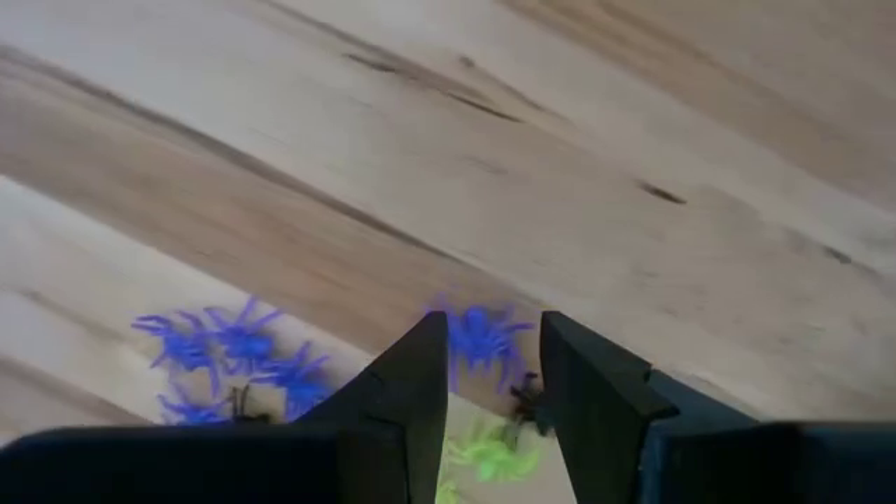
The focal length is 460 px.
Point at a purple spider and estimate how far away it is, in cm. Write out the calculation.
Location: (185, 345)
Opposite edges: (134, 322), (213, 359)
Size in pixels = √((213 − 134)² + (359 − 322)²) = 87 px
Physical size ≈ 2.9 cm
Distance from the camera = focal length × physical size / size in pixels = 460 × 2.9 / 87 = 15.3 cm
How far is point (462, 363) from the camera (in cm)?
12.9
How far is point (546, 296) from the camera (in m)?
0.112
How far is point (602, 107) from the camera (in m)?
0.089
